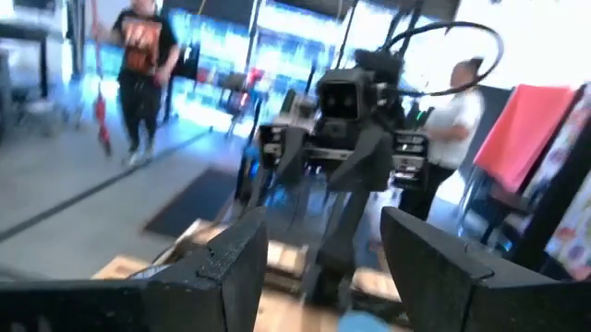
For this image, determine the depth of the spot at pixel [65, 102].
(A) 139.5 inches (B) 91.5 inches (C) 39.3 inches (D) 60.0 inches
A
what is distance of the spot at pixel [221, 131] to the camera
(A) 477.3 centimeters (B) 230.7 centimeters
A
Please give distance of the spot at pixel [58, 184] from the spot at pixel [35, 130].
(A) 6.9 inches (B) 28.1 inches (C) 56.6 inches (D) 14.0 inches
C
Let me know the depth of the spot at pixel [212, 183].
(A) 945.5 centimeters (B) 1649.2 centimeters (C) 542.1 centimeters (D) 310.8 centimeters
D
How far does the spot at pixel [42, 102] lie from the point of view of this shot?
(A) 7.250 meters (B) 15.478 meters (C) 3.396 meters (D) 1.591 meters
C
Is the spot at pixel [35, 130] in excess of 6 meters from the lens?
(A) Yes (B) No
B
